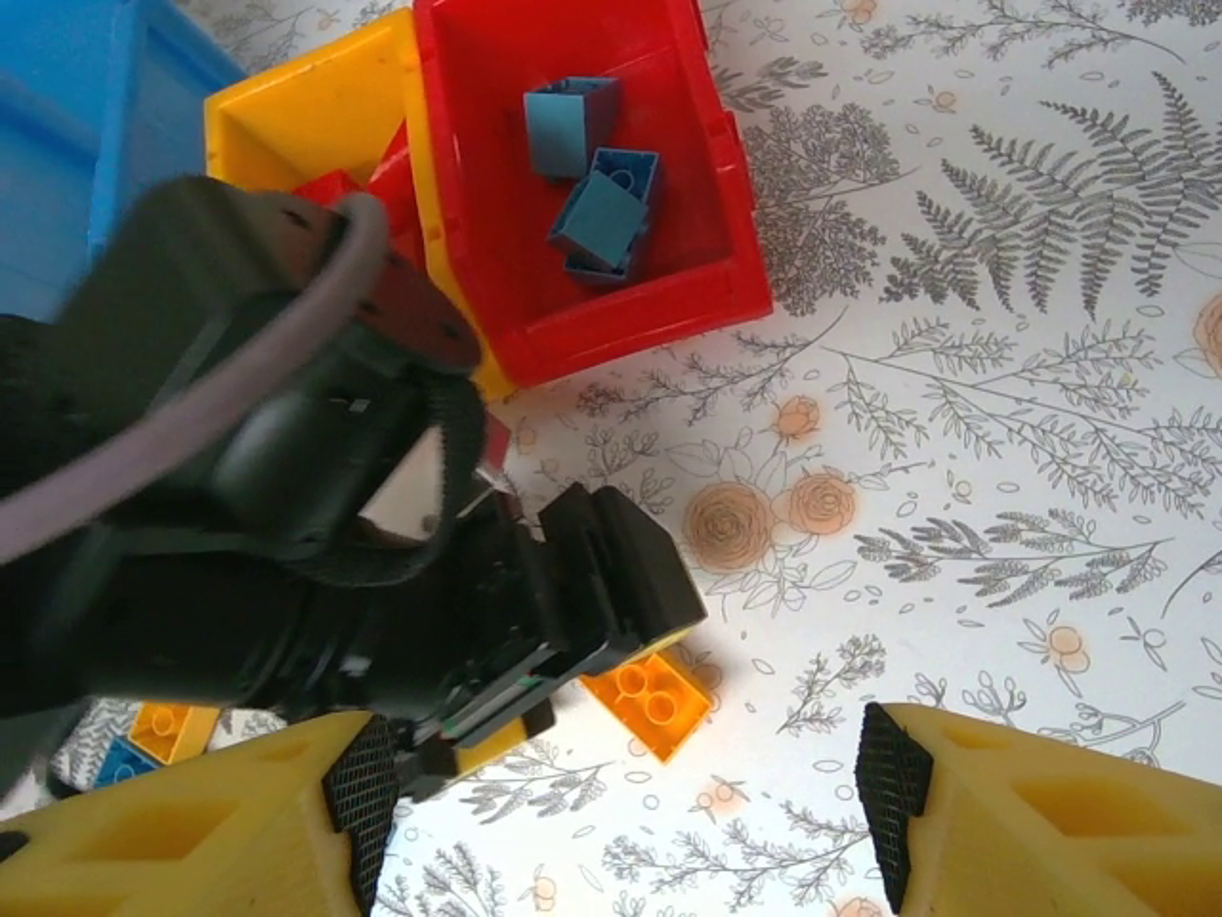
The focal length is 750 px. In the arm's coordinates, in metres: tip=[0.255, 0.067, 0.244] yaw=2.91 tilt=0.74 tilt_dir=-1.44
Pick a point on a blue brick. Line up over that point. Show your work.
Blue brick: pixel (569, 113)
Spot straight below the gripper: (792, 673)
Offset right in the image: about -0.080 m
Offset up in the image: about 0.256 m
Image right, in the arm's axes = (cos(yaw), sin(yaw)) = (cos(2.91), sin(2.91)) = (-0.973, 0.230)
Image up, in the arm's axes = (-sin(yaw), cos(yaw)) = (-0.230, -0.973)
Move = offset right * image right + offset up * image up = -0.080 * (-0.973, 0.230) + 0.256 * (-0.230, -0.973) = (0.019, -0.267) m
New position = tip + move = (0.255, 0.067) + (0.019, -0.267) = (0.274, -0.200) m
Distance to move = sqrt(0.019^2 + (-0.267)^2) = 0.268 m
Lined up already (within 0.02 m)? 0.268 >= 0.02, so no
